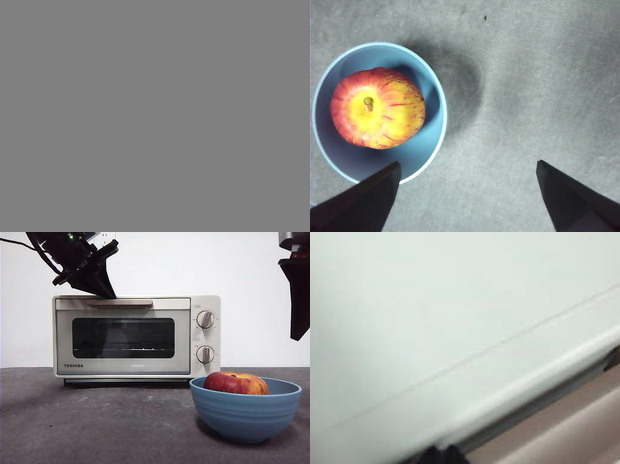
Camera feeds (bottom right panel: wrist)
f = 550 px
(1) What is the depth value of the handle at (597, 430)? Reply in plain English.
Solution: From the lens, the handle at (597, 430) is about 14 centimetres away.
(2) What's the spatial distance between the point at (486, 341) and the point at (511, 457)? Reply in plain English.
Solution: The direct distance between the point at (486, 341) and the point at (511, 457) works out to 3 centimetres.
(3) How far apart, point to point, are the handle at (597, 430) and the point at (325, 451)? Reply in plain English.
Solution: Measured point to point, the handle at (597, 430) and the point at (325, 451) are 7 centimetres apart.
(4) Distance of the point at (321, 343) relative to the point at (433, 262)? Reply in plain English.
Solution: The point at (433, 262) and the point at (321, 343) are 4 centimetres apart.
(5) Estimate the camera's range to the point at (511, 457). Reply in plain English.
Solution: From the lens, the point at (511, 457) is about 13 centimetres away.
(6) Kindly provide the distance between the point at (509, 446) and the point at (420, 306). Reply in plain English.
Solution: The 3D distance between the point at (509, 446) and the point at (420, 306) comes to 4 centimetres.
